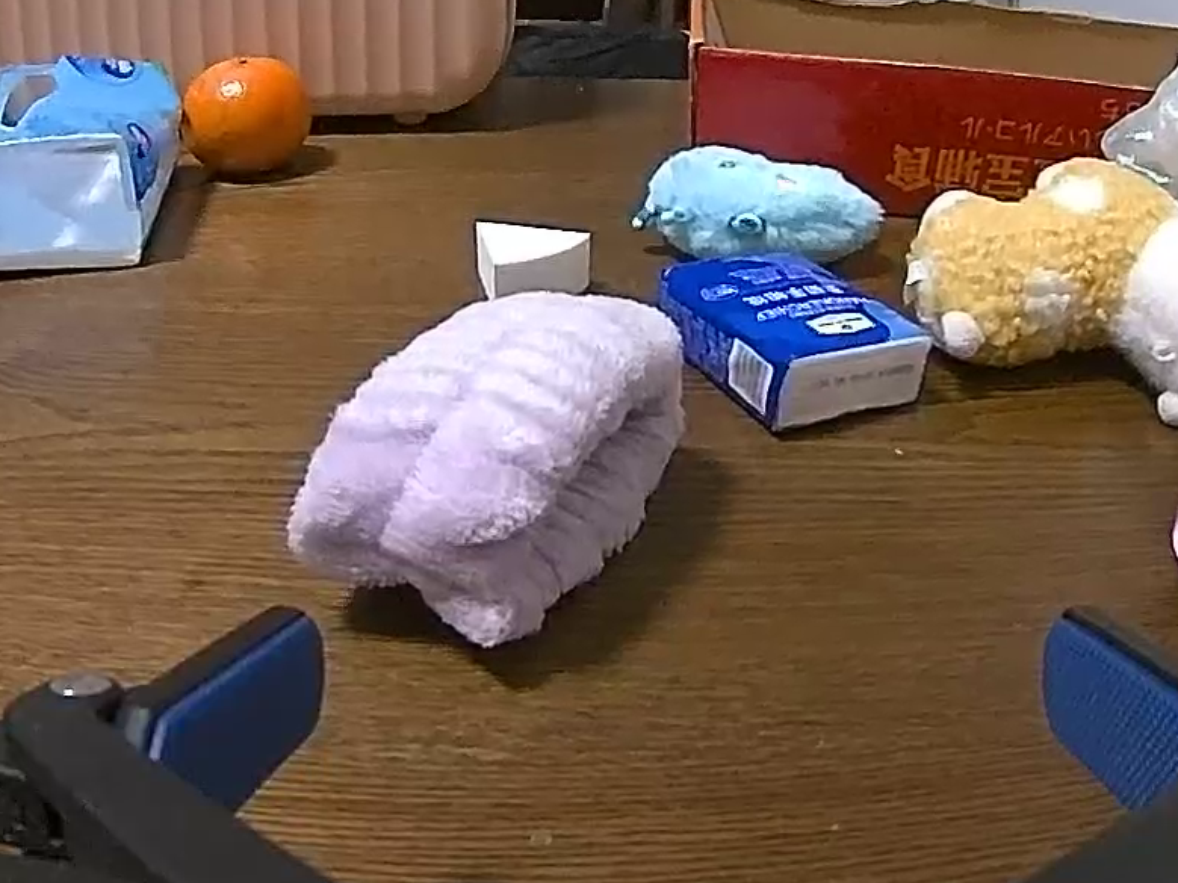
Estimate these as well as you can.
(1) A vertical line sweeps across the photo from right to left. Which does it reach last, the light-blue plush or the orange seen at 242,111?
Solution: the orange
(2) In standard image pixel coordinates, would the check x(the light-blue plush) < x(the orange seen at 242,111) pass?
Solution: no
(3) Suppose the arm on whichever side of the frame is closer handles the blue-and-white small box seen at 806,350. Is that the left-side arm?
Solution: no
